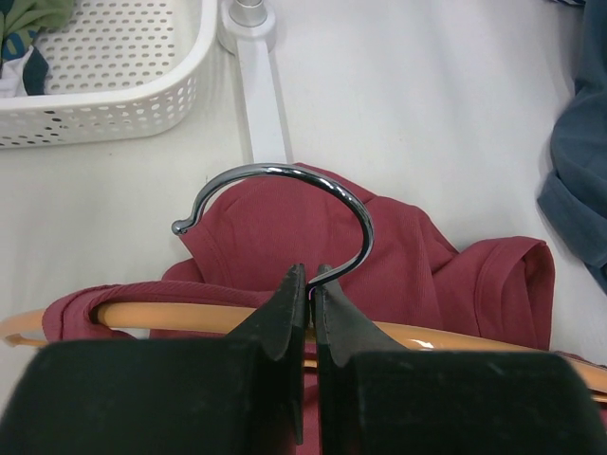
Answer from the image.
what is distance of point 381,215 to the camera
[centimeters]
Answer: Approximately 31 centimeters.
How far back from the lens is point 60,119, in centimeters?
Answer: Approximately 26 centimeters.
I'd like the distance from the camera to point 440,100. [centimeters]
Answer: Approximately 39 centimeters.
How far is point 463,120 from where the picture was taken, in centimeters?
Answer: Approximately 38 centimeters.
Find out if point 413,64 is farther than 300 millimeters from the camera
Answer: Yes.
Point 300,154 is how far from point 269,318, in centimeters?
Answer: Approximately 27 centimeters.
